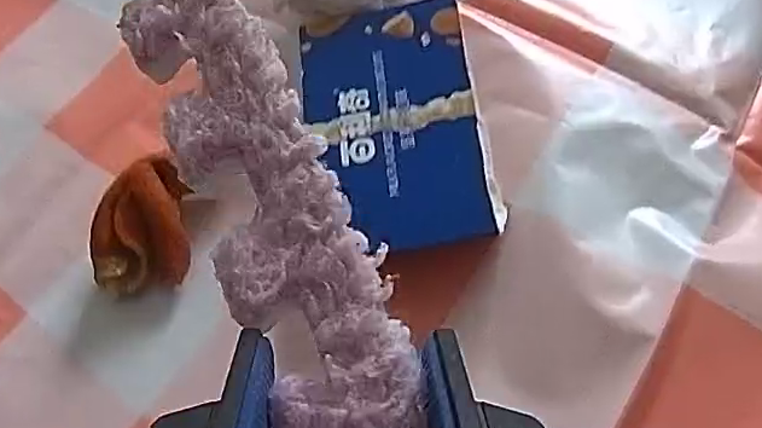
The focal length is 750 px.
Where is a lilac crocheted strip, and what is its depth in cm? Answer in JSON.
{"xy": [279, 169], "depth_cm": 12.4}
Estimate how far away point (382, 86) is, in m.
0.232
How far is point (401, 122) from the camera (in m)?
0.223
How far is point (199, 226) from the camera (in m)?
0.236
